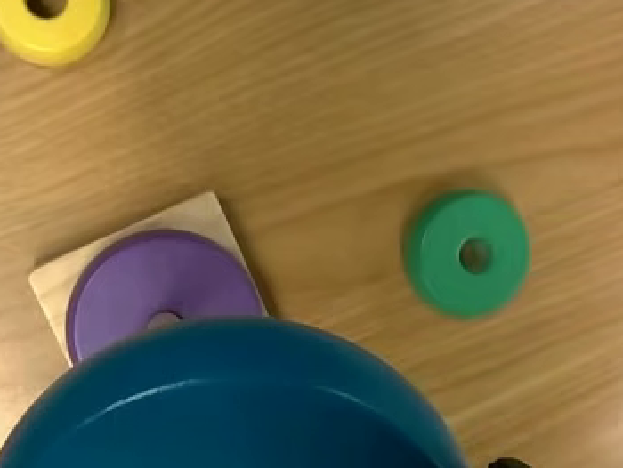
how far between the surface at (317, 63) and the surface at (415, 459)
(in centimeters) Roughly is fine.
26 cm
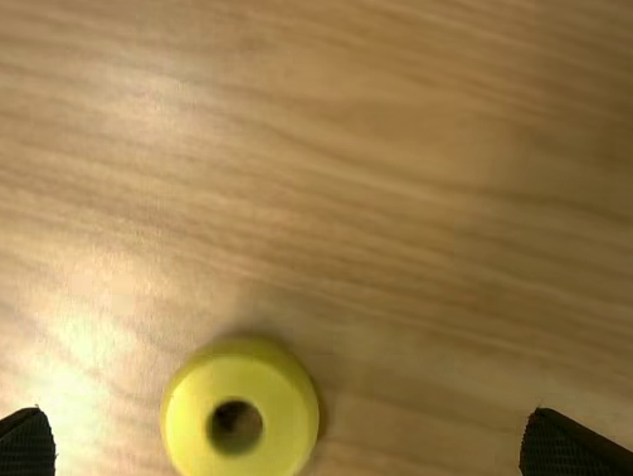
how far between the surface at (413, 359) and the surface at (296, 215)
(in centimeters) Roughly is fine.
6 cm
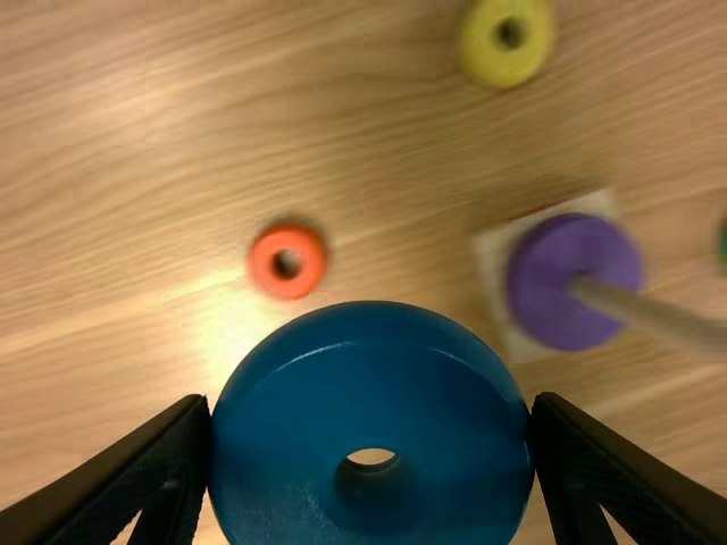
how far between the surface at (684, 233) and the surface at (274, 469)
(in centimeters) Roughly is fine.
30 cm
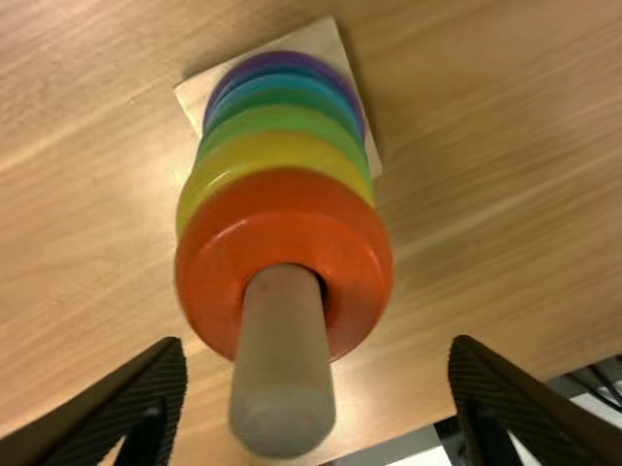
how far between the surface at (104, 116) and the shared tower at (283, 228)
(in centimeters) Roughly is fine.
17 cm
